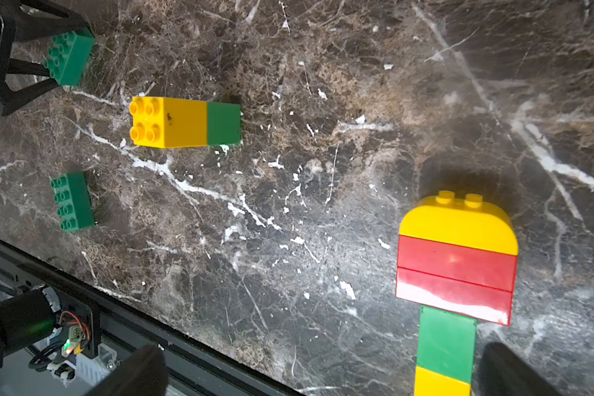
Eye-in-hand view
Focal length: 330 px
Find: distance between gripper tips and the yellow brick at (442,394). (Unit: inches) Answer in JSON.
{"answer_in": 5.9}
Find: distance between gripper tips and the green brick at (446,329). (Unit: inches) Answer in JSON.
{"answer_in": 5.1}
